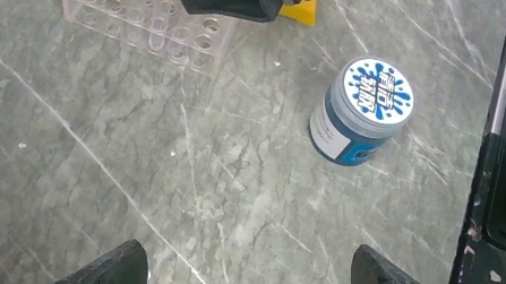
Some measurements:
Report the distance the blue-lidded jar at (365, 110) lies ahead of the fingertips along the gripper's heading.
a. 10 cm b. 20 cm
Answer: b. 20 cm
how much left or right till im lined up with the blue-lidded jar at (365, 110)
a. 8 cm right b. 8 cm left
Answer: a. 8 cm right
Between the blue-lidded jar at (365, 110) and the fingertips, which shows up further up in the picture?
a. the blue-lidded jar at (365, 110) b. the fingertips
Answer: a. the blue-lidded jar at (365, 110)
